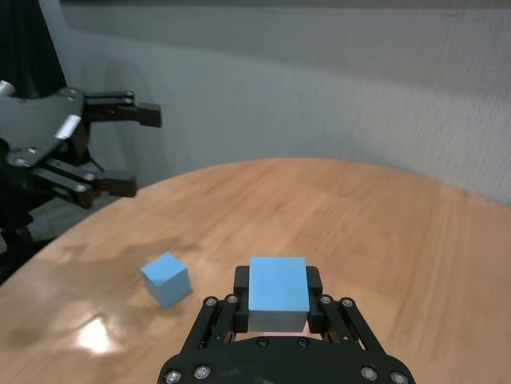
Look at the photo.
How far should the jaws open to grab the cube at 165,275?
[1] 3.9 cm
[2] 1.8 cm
[1] 3.9 cm
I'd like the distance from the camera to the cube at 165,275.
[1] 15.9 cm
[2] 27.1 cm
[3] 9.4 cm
[2] 27.1 cm
